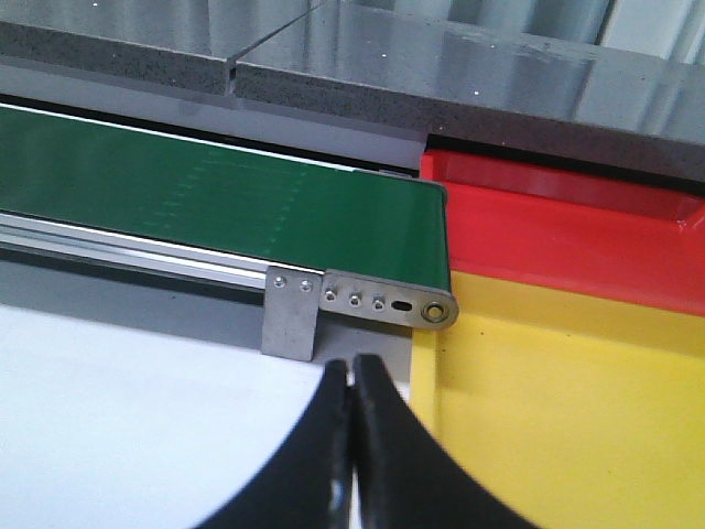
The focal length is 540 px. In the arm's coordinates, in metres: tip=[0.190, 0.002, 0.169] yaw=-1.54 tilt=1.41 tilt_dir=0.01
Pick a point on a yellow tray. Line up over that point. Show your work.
Yellow tray: at (564, 397)
Where the gripper would land: below the image
Error right in the image ≈ 0.151 m
Error up in the image ≈ 0.175 m
Image right, in the arm's axes = (cos(yaw), sin(yaw)) = (cos(-1.54), sin(-1.54)) = (0.031, -1.000)
Image up, in the arm's axes = (-sin(yaw), cos(yaw)) = (1.000, 0.031)
Move = error right × image right + error up × image up = 0.151 × (0.031, -1.000) + 0.175 × (1.000, 0.031) = (0.180, -0.146) m
Goal = tip + move = (0.190, 0.002) + (0.180, -0.146) = (0.370, -0.144) m
Distance to move = √(0.180² + (-0.146)²) = 0.232 m
Lined up before the move (within 0.02 m)? 0.232 ≥ 0.02, so no
